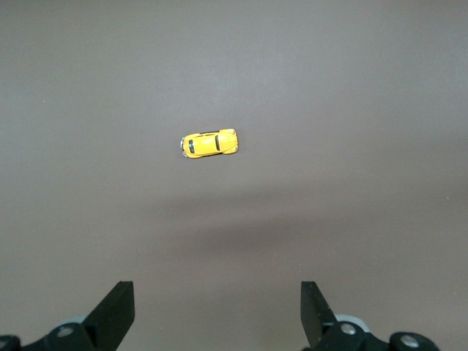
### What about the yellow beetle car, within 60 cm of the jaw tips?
Yes.

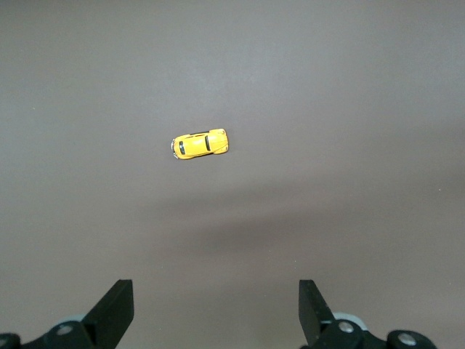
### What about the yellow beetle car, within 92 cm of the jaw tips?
Yes.

